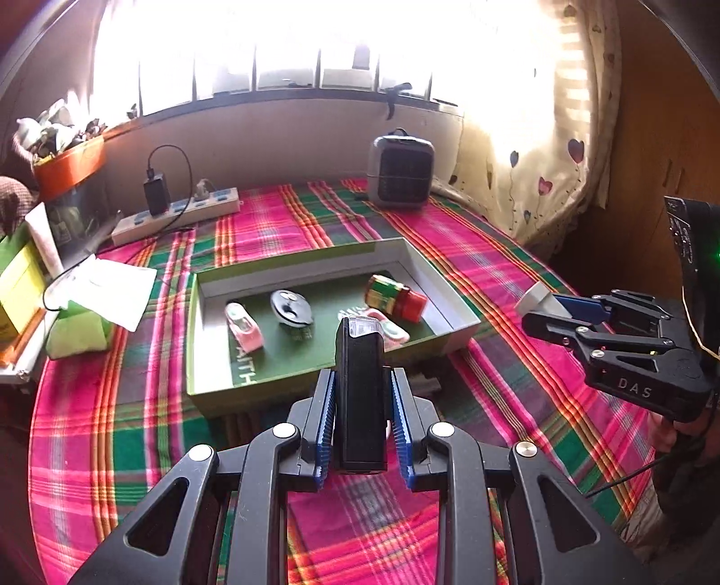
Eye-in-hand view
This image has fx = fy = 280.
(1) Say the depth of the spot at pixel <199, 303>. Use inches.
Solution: 9.5
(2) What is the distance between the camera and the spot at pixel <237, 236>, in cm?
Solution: 37.0
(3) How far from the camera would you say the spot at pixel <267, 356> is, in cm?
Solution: 22.4
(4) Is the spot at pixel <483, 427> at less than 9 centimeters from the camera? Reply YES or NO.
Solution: NO
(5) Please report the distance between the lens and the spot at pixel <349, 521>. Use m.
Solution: 0.137
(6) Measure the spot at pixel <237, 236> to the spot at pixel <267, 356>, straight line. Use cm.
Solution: 22.8
